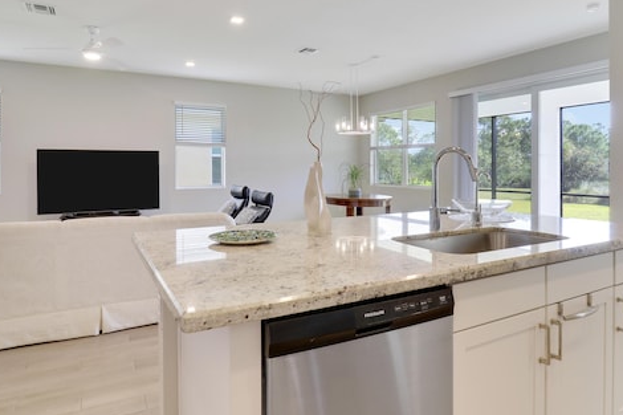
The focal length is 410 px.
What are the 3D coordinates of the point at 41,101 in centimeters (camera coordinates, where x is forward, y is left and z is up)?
(546, 368, 145)

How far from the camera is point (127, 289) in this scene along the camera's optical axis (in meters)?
2.96

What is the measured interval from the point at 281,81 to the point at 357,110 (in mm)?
2004

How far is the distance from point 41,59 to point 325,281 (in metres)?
5.88

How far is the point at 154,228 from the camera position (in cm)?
301

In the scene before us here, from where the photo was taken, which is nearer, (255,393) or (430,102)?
(255,393)

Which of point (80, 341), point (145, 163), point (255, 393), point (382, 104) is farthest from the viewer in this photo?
point (382, 104)

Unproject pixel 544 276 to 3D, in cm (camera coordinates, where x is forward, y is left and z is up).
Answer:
(139, -77, -23)

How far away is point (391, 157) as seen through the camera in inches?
298

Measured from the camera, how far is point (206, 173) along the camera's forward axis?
265 inches

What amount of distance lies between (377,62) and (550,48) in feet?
6.74

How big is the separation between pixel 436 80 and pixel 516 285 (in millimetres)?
5700

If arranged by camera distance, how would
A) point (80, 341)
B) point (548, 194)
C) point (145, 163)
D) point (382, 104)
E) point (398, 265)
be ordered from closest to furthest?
1. point (398, 265)
2. point (80, 341)
3. point (548, 194)
4. point (145, 163)
5. point (382, 104)

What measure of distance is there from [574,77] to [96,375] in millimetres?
5262

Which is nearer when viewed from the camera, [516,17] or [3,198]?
[516,17]

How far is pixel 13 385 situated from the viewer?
2.21 metres

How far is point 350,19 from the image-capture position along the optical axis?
3.95 m

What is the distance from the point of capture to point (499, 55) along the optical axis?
5236mm

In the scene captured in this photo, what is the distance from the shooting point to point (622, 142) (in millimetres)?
3266

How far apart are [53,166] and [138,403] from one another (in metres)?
4.57

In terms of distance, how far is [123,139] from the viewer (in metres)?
6.00

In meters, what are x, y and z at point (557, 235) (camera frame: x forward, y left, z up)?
(1.73, -1.01, -0.11)

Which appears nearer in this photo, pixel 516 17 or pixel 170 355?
pixel 170 355
